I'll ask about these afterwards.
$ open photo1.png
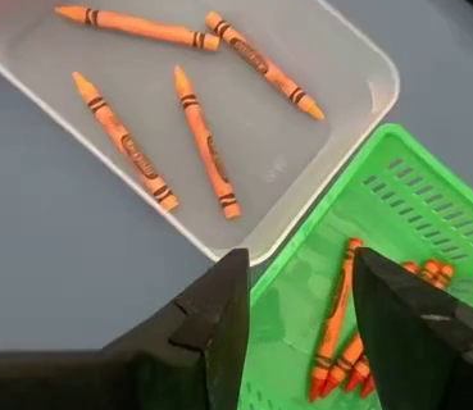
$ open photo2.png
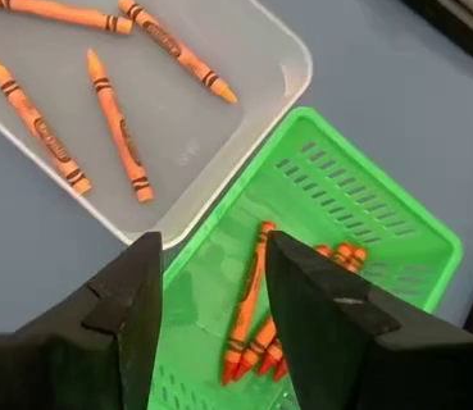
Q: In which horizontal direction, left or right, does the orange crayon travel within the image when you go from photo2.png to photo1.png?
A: right
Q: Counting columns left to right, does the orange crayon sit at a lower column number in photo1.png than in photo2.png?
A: no
